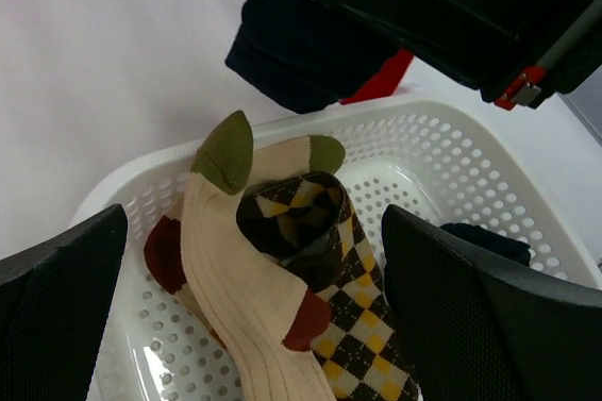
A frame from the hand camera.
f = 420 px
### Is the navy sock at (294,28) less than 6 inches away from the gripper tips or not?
yes

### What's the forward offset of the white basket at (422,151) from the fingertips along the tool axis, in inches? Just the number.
7

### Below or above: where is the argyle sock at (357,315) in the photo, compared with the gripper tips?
below

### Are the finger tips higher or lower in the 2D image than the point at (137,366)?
higher

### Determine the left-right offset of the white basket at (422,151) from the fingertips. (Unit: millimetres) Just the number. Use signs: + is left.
-152

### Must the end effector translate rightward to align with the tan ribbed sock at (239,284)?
no

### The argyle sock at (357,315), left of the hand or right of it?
right

